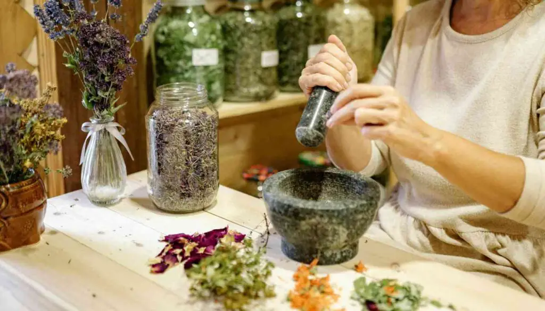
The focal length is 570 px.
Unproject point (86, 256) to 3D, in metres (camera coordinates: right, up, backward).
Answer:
(-0.34, -0.18, -1.02)

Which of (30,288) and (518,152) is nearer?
(30,288)

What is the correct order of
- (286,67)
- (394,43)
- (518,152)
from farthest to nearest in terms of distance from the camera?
(286,67), (394,43), (518,152)

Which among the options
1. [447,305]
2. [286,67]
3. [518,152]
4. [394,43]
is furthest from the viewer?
[286,67]

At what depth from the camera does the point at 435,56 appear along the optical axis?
134 centimetres

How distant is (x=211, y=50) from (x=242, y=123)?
52 cm

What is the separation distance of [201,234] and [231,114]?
70cm

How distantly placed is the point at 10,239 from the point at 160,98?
0.40m

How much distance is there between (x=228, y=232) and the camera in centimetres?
110

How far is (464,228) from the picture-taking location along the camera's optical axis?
1.21m

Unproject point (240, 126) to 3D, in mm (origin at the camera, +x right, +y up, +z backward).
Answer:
(-120, 109, -2121)

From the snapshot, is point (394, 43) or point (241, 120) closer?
point (394, 43)

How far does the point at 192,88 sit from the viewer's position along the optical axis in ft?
4.09

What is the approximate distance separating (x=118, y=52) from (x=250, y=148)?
1114mm

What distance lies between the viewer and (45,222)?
3.82 feet

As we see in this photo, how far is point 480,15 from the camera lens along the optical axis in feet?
4.18

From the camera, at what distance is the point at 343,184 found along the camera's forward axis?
3.59ft

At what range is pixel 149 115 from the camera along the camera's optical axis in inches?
47.6

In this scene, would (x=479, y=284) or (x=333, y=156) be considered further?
(x=333, y=156)

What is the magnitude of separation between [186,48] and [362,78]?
0.75m

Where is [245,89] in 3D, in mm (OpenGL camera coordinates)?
(-86, 207, -1783)

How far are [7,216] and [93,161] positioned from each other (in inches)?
9.4

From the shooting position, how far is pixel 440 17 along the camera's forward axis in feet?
4.45
